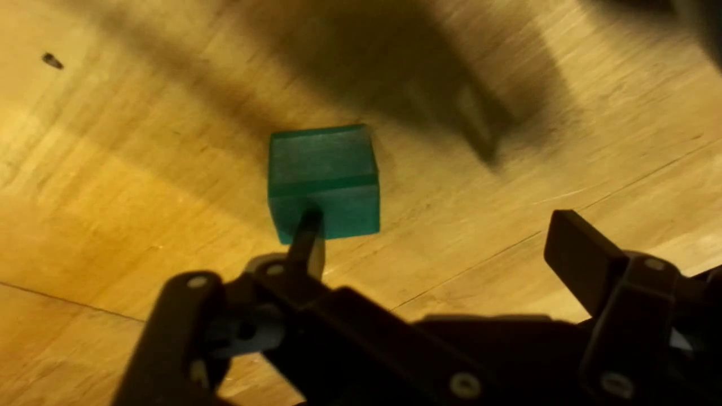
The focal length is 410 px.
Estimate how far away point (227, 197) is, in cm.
18.5
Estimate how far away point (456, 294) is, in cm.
26.6
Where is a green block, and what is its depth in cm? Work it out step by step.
Pixel: (322, 161)
Opposite edges: (317, 129), (328, 239)
Span in pixels = sqrt((328 - 317)^2 + (239 - 129)^2) = 111 px
Physical span: about 4.3 cm
Depth = focal length * physical span / span in pixels = 410 * 4.3 / 111 = 15.9 cm
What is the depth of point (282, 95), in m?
0.15
